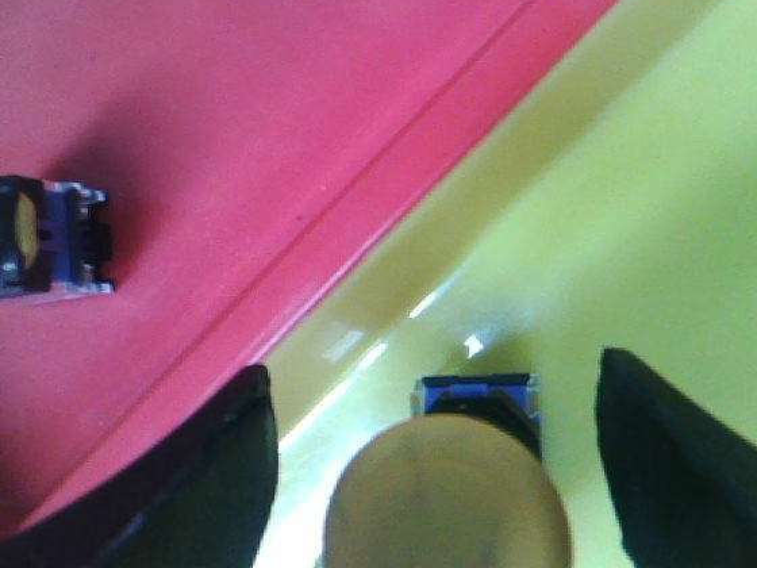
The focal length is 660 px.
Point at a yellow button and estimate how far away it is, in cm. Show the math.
Position in the image: (449, 494)
Opposite edges: (334, 490), (556, 490)
Size in pixels = 556 - 334 = 222 px
True size ≈ 3.4 cm
Distance from the camera = focal length * true size / size in pixels = 660 * 3.4 / 222 = 10.1 cm
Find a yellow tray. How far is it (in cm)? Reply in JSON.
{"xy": [703, 190], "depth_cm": 16.9}
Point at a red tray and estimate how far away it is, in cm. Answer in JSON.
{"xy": [272, 81], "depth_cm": 19.1}
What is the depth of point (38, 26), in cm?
20.5
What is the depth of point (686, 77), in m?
0.172
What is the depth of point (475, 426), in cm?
10.3
